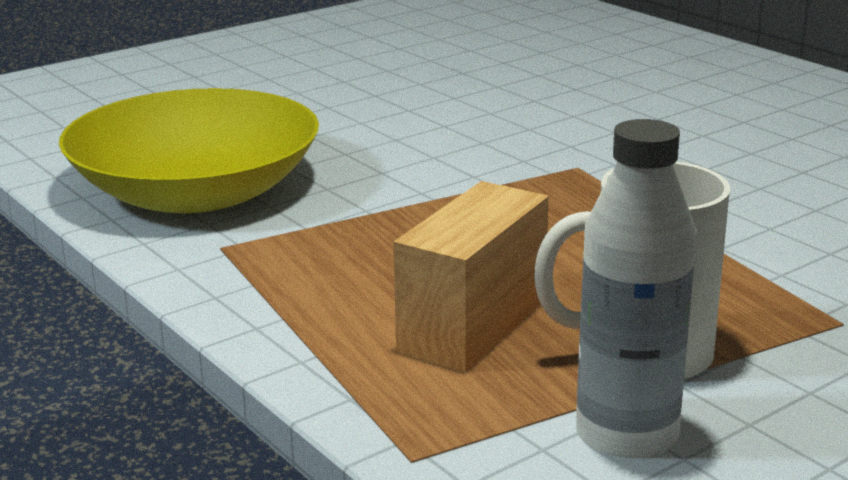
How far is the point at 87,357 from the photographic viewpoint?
2327 mm

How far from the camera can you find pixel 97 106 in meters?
1.125

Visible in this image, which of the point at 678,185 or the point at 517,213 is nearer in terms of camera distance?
the point at 678,185

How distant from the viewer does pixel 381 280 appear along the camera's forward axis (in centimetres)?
81.9

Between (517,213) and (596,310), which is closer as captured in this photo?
(596,310)

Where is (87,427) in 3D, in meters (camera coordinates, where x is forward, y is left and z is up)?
(2.124, 0.550, -0.307)

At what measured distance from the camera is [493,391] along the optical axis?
700 millimetres

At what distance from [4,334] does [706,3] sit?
5.211 ft

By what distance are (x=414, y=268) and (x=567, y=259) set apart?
166 millimetres

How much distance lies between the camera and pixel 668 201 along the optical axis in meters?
0.597

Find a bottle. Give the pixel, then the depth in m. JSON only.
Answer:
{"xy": [636, 298], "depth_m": 0.606}

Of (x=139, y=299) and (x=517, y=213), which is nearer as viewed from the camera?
(x=517, y=213)

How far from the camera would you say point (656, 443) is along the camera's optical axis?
64.4 cm

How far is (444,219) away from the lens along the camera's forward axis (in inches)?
28.92

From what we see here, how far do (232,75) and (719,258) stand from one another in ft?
2.057

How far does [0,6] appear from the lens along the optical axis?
4.480m

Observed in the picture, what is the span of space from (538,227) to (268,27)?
65.6cm

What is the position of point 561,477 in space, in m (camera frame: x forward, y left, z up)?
(0.631, -0.067, -0.115)
